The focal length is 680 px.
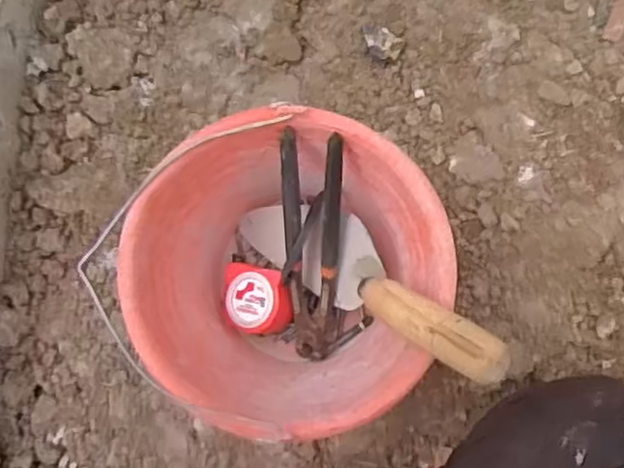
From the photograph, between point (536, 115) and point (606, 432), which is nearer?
point (606, 432)

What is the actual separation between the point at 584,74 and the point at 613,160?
89mm

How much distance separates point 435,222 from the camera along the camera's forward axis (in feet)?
1.633

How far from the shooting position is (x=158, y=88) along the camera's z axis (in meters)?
0.703

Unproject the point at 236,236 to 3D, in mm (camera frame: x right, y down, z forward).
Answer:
(-72, 2, 655)

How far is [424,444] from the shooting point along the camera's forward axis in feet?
2.204

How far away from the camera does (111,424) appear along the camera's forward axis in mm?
668

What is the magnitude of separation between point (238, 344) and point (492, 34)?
1.284ft

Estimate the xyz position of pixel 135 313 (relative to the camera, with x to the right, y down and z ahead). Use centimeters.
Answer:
(-12.8, 5.8, 50.4)

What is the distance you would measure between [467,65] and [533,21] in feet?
0.264

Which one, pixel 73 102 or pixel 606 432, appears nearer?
pixel 606 432

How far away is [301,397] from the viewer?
545 millimetres

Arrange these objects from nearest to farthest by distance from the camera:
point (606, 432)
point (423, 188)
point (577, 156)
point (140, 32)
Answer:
point (606, 432), point (423, 188), point (577, 156), point (140, 32)

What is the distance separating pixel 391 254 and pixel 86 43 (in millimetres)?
372

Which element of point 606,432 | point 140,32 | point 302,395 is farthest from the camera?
point 140,32

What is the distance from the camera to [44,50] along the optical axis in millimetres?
683

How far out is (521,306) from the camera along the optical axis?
63.1 cm

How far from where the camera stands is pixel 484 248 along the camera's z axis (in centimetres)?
64.7

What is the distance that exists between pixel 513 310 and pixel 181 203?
320 mm

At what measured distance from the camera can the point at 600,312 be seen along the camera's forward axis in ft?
2.039

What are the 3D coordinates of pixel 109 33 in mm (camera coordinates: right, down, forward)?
(-204, -203, 699)

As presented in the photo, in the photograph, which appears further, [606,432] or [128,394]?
[128,394]

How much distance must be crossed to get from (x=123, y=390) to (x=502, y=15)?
52.6 centimetres
